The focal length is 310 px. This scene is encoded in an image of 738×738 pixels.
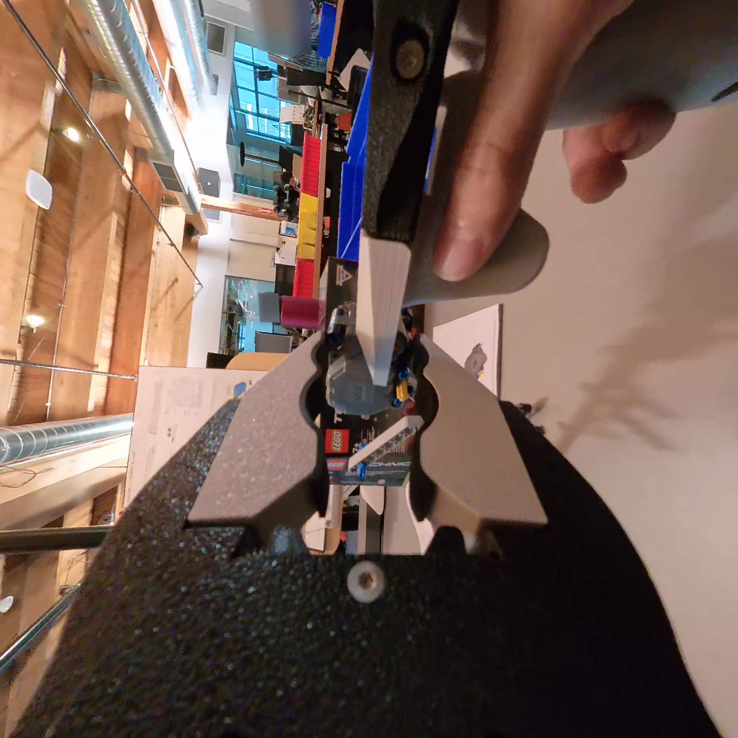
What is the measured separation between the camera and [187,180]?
196.37 inches

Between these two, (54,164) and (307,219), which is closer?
(307,219)

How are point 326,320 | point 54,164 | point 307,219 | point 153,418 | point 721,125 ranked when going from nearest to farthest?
point 721,125, point 326,320, point 153,418, point 307,219, point 54,164

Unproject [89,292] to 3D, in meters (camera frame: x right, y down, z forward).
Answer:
(-3.385, -0.924, 3.748)

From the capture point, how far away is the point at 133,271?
16.229 ft

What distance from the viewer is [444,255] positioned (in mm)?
93

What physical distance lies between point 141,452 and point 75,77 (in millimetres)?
5435

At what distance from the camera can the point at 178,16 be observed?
4620 mm

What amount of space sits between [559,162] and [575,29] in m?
0.217

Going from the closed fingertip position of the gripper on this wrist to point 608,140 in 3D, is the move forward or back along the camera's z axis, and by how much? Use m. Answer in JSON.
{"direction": "back", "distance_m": 0.060}

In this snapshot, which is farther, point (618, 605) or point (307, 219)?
point (307, 219)

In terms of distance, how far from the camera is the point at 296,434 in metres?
0.082

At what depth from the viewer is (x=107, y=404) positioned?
15.017 feet

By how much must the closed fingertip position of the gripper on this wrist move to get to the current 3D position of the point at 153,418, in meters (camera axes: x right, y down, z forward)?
(-0.421, 0.112, 0.452)

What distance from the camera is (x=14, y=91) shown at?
2688 millimetres

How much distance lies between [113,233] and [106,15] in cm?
205.0

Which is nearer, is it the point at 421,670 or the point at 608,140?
the point at 421,670

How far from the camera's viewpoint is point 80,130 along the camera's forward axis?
353.6 centimetres

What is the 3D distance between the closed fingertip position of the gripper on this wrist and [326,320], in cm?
25.6

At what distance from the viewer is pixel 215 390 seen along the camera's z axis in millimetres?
562

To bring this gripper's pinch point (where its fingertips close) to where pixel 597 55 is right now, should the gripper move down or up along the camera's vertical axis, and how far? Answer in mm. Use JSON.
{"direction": "up", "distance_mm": 65}

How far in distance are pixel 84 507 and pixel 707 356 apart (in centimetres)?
572.7

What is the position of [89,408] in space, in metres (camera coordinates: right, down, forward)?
(-3.333, 0.466, 3.696)

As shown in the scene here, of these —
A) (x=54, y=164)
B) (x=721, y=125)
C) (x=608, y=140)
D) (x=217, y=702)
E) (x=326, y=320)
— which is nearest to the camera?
(x=217, y=702)

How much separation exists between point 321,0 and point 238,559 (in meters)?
3.570

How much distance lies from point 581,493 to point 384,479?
40.8 centimetres

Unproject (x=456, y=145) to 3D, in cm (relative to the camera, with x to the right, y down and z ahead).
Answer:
(2.4, -6.0, 8.4)
